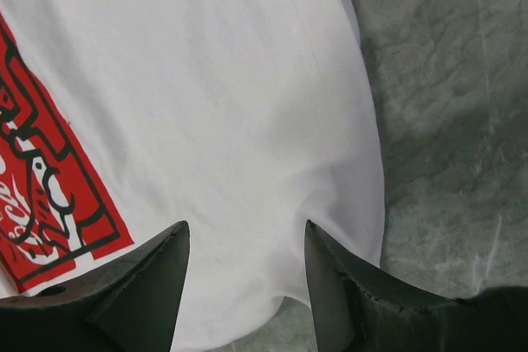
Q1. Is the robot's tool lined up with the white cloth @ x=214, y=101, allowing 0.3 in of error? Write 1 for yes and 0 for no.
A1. 0

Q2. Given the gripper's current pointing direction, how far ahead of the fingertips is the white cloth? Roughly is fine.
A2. 3 in

